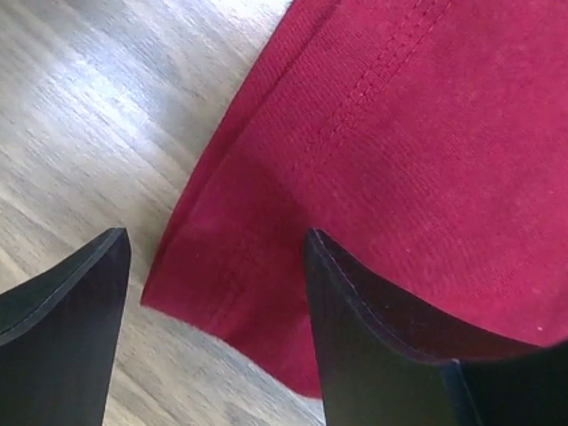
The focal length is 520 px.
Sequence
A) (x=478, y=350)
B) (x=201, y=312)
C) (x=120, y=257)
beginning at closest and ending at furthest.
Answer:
1. (x=478, y=350)
2. (x=120, y=257)
3. (x=201, y=312)

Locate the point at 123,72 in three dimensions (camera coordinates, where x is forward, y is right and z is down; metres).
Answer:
(0.144, -0.046, -0.040)

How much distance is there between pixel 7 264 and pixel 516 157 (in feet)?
0.521

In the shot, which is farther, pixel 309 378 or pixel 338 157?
pixel 309 378

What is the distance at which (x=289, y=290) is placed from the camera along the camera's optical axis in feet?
0.540

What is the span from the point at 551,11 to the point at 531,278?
7.6cm

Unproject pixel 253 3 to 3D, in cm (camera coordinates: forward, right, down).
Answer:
(13.9, -0.8, -5.7)

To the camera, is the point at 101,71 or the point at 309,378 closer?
the point at 101,71

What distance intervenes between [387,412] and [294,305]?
0.309 feet

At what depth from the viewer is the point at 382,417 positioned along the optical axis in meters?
0.075

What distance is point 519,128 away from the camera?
151 mm

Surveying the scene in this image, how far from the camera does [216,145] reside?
0.494 ft

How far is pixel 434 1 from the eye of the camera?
0.139 metres

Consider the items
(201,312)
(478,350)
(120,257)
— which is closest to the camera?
(478,350)

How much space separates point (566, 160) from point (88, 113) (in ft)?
0.453

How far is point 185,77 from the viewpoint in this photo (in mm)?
145

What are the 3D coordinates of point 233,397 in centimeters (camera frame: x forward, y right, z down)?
(17.9, -1.7, 6.2)

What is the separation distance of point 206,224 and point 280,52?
55mm

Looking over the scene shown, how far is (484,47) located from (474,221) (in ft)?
0.163

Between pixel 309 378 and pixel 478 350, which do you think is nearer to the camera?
pixel 478 350

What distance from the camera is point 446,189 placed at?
15.5cm

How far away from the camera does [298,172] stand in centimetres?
15.3

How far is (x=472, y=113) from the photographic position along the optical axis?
149 mm
